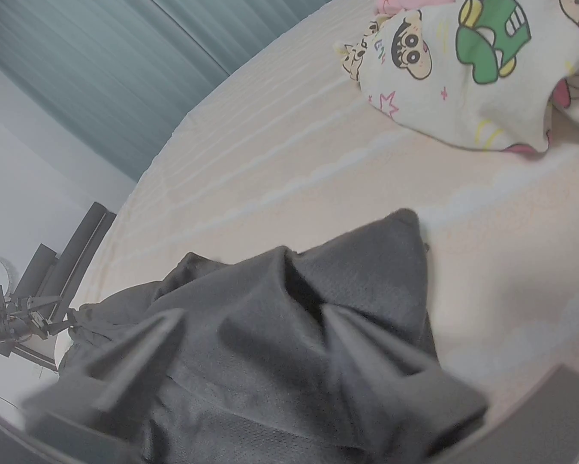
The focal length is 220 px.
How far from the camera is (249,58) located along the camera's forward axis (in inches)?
45.69

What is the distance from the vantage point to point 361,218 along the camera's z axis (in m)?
0.147

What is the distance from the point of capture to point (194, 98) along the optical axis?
1.378 m

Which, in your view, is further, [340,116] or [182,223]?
[182,223]

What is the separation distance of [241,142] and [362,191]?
0.245 metres

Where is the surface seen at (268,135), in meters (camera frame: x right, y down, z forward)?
(-0.026, -0.131, 0.287)

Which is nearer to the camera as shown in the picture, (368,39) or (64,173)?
(368,39)

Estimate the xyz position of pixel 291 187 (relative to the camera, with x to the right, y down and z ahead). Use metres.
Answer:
(0.002, -0.041, 0.204)

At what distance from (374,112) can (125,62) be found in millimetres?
1932

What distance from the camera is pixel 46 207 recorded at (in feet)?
4.218

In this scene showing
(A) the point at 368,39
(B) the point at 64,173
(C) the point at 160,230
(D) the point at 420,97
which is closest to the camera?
(D) the point at 420,97

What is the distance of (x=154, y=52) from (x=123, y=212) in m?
1.295

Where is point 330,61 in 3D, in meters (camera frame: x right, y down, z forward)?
(0.079, -0.275, 0.305)

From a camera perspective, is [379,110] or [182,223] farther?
[182,223]

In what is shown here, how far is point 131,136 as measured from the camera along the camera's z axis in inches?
64.48

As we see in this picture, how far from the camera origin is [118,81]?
117.6cm

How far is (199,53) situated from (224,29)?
24.7 centimetres

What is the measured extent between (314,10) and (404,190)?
147.6cm

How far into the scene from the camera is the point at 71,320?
13.03 inches

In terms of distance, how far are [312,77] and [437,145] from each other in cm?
26.8

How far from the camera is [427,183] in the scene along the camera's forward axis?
0.129 meters

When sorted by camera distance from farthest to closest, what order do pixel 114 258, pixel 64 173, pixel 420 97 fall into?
pixel 64 173 > pixel 114 258 > pixel 420 97

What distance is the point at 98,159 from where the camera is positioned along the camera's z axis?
5.573ft
